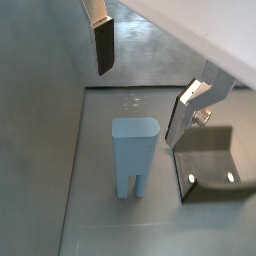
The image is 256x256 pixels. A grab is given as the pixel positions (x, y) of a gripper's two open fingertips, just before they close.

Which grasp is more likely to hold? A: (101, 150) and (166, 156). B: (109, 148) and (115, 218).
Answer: A

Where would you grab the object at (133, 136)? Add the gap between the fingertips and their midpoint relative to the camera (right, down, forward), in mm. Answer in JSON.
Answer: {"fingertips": [[99, 140], [167, 140]], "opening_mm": 87, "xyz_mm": [11, 11, 200]}

